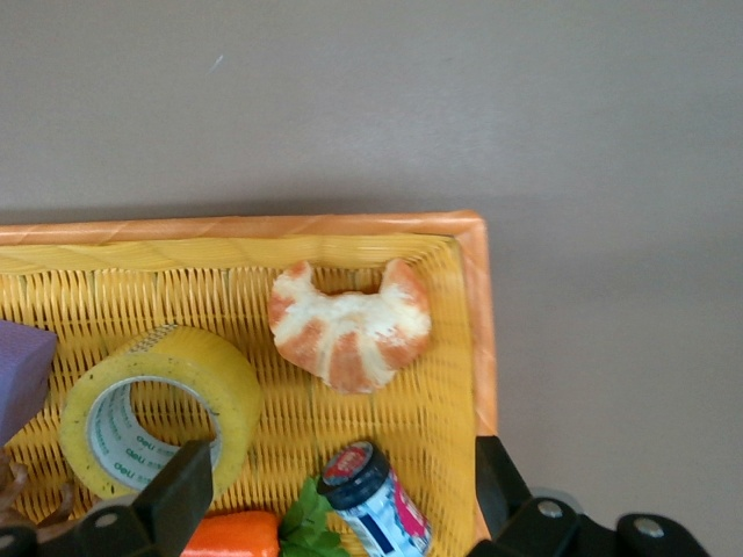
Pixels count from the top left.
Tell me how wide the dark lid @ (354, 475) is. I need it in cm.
4.5 centimeters.
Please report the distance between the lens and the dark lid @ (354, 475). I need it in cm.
29.1 centimeters.
